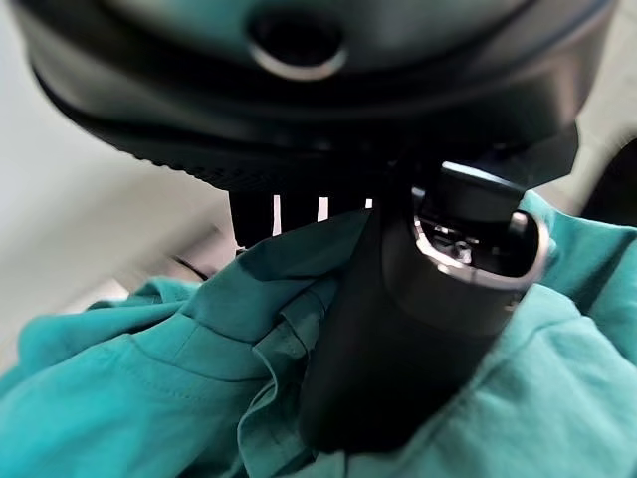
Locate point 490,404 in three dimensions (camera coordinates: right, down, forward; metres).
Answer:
(0.034, 0.033, 0.065)

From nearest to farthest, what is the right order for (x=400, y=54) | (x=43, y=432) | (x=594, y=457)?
(x=400, y=54)
(x=594, y=457)
(x=43, y=432)

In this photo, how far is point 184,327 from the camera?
0.096m

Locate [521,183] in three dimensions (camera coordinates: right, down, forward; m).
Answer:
(0.041, -0.015, 0.067)

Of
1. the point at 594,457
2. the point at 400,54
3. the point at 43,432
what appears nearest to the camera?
the point at 400,54

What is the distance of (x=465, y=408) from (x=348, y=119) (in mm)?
63

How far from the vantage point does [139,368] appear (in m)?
0.091

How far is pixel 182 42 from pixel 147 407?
99 millimetres

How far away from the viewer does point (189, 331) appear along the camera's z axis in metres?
0.096

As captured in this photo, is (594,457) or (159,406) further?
(159,406)

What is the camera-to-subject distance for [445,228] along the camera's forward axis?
6.8cm

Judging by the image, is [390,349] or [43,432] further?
[43,432]

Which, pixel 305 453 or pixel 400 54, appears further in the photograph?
pixel 305 453

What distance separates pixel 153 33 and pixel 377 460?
0.372ft

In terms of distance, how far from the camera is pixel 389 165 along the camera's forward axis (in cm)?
7.9

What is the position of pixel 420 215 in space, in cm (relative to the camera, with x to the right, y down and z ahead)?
(1.9, -0.7, 6.4)

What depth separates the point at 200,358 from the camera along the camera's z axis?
9.4 cm

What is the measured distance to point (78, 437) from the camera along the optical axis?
0.309 feet

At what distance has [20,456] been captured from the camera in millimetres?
84

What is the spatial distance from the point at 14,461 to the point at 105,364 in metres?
0.037

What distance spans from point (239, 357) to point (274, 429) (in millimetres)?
25

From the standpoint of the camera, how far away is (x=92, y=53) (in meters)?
0.049
